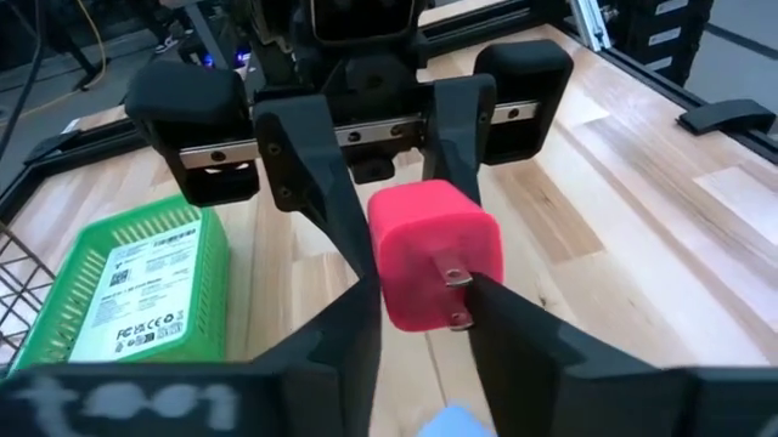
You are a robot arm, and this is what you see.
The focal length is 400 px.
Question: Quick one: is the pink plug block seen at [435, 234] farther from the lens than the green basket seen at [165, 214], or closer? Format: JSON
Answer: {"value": "closer"}

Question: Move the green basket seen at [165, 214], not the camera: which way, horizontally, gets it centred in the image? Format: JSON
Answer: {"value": "right"}

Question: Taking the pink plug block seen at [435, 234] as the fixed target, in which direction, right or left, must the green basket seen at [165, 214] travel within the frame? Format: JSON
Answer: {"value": "right"}

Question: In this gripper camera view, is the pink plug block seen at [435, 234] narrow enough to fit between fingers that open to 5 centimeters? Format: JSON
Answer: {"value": true}

